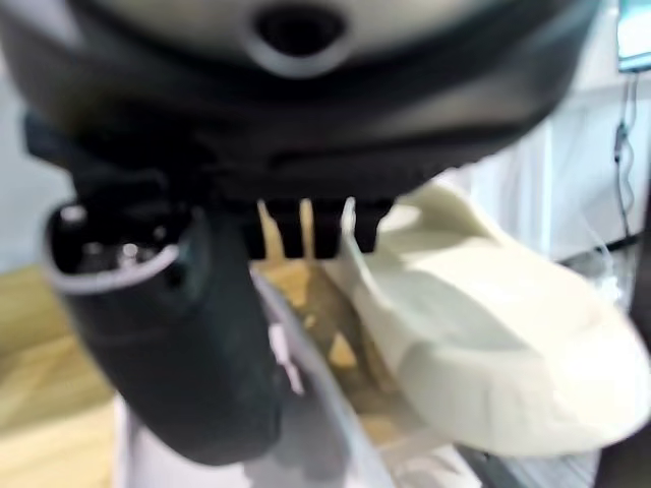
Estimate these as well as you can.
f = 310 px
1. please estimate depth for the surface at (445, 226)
7.2 in.
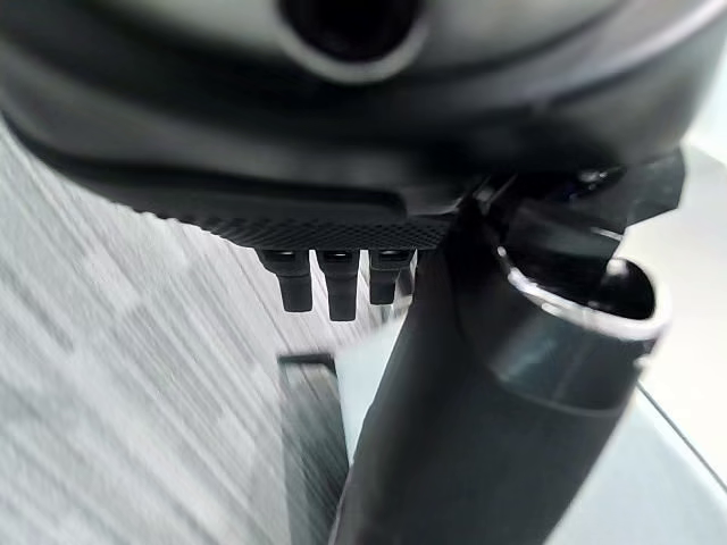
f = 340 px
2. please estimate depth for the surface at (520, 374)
2.2 in.
